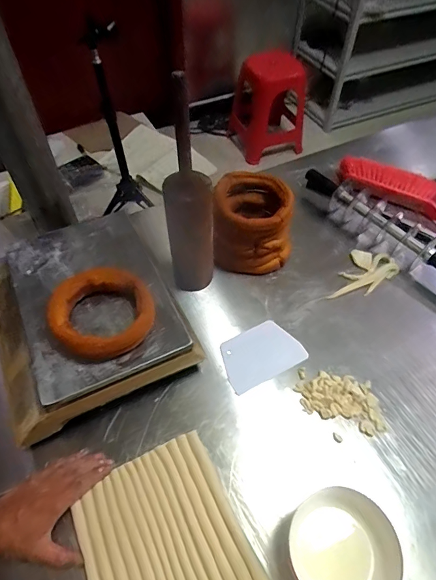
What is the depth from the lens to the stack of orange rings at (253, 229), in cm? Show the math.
Edge pixels: (253, 172), (253, 275)
Real size across the line of sight ≈ 21.7 cm
Apparent size = 275 - 172 = 103 px
Focal length ≈ 380 px
Depth = focal length * real size / apparent size = 380 * 21.7 / 103 = 80.1 cm
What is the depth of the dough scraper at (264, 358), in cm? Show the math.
Edge pixels: (228, 380), (300, 342)
Real size across the line of sight ≈ 14.9 cm
Apparent size = sqrt((300 - 228)^2 + (380 - 342)^2) = 81 px
Depth = focal length * real size / apparent size = 380 * 14.9 / 81 = 69.9 cm
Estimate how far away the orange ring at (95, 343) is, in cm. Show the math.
Edge pixels: (46, 313), (156, 313)
Real size across the line of sight ≈ 16.7 cm
Apparent size = 156 - 46 = 110 px
Depth = focal length * real size / apparent size = 380 * 16.7 / 110 = 57.7 cm
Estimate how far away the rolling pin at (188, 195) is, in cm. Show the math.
Edge pixels: (183, 72), (183, 290)
Real size across the line of sight ≈ 38.0 cm
Apparent size = 290 - 72 = 218 px
Depth = focal length * real size / apparent size = 380 * 38.0 / 218 = 66.2 cm
